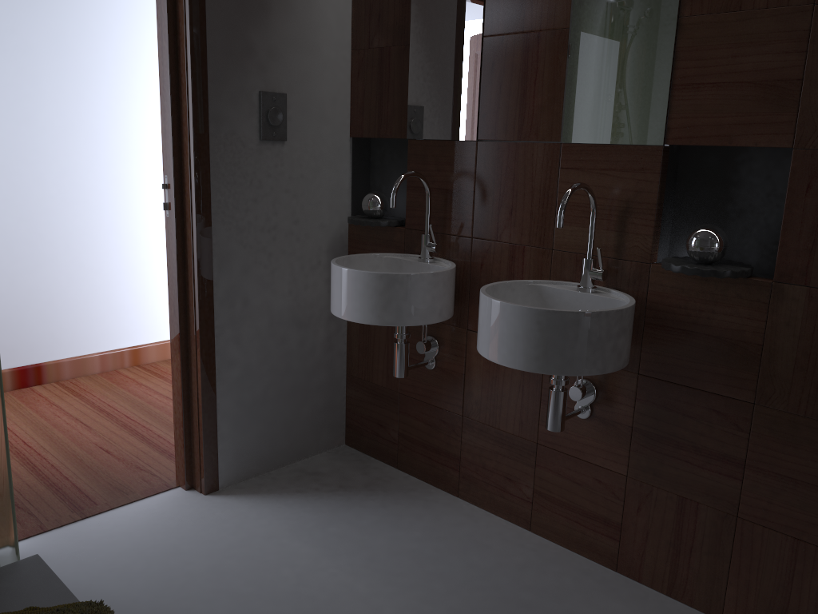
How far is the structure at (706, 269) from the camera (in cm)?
184.9
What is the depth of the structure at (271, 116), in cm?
245.9
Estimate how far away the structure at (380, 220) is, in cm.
269.3
